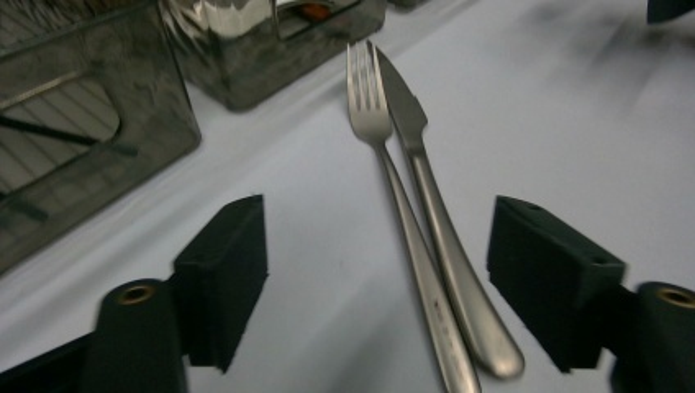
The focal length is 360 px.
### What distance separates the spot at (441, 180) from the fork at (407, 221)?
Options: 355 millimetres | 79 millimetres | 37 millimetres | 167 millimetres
37 millimetres

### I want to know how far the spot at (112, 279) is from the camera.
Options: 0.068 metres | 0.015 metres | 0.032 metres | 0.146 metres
0.146 metres

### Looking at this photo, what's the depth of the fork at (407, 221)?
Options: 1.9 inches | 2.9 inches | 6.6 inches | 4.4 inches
6.6 inches

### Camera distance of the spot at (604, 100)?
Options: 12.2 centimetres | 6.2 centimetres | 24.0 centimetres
24.0 centimetres

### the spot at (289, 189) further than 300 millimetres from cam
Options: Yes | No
No

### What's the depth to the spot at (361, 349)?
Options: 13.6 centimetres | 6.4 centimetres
13.6 centimetres

